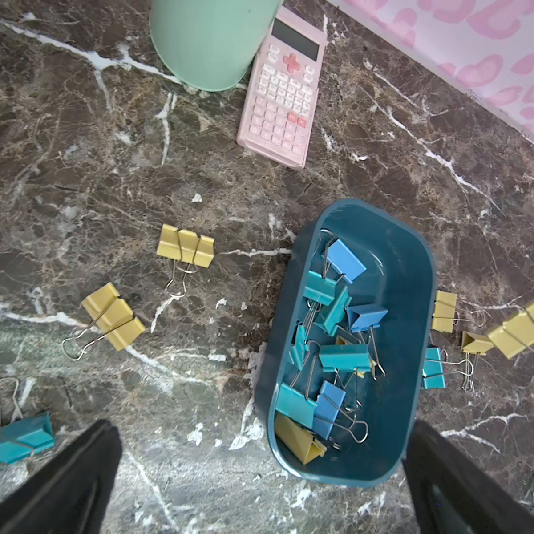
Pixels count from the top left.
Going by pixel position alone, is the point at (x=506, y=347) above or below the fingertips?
above
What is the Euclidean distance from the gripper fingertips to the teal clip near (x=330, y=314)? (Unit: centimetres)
24.3
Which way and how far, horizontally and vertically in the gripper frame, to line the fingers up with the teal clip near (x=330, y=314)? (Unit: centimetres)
7.7 to the right, 10.3 down
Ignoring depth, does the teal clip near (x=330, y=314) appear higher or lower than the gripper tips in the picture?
higher
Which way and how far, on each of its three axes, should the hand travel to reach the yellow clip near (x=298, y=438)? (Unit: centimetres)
3.5 to the right, 17.0 down, 11.7 forward
